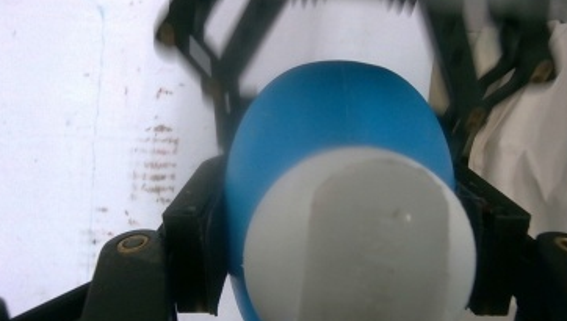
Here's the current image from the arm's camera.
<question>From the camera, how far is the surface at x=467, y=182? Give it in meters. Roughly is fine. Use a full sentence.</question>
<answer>In camera coordinates, the surface at x=467, y=182 has a depth of 0.09 meters.</answer>
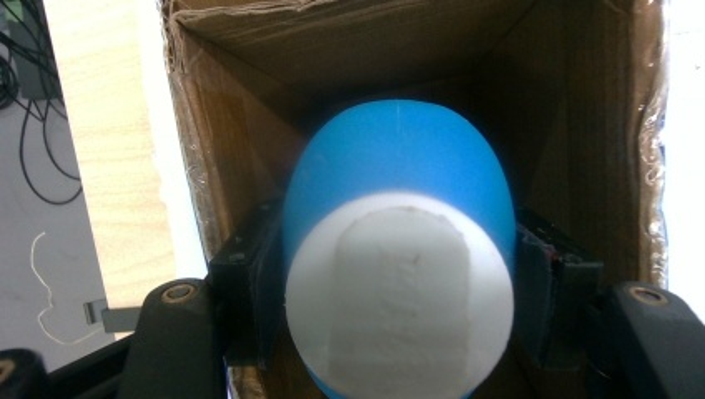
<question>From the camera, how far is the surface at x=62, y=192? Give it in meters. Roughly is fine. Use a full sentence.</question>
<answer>In camera coordinates, the surface at x=62, y=192 has a depth of 1.10 meters.</answer>
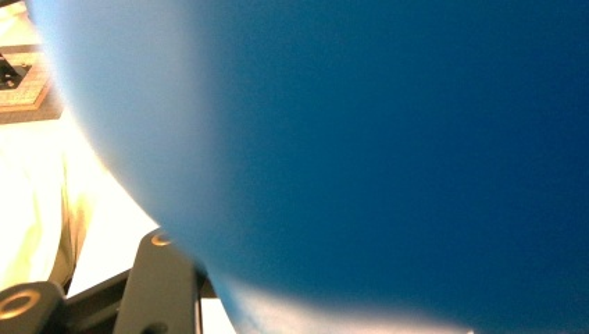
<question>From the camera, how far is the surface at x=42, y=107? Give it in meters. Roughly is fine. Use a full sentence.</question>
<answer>In camera coordinates, the surface at x=42, y=107 has a depth of 1.09 meters.</answer>
